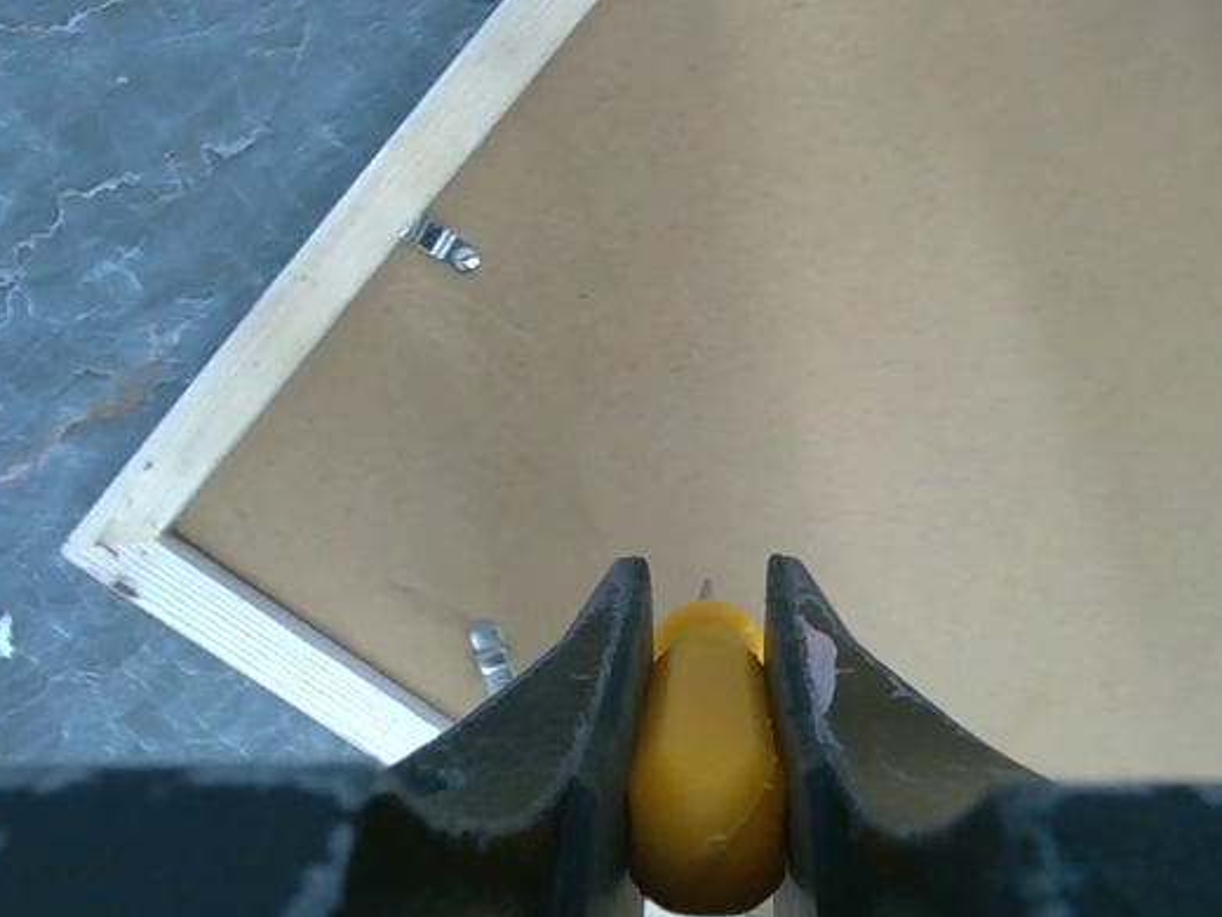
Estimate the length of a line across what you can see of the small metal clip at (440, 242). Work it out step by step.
Physical size ≈ 1.9 cm
Edge pixels: (411, 224), (479, 266)
Apparent size = √((479 − 411)² + (266 − 224)²) = 80 px
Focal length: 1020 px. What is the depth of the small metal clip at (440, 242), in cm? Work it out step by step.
Depth = focal length × physical size / apparent size = 1020 × 1.9 / 80 = 24.2 cm
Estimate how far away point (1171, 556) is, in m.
0.304
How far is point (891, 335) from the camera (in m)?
0.278
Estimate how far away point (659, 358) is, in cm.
26.4
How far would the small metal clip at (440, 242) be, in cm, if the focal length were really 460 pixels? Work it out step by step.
Depth = focal length × physical size / apparent size = 460 × 1.9 / 80 = 10.9 cm
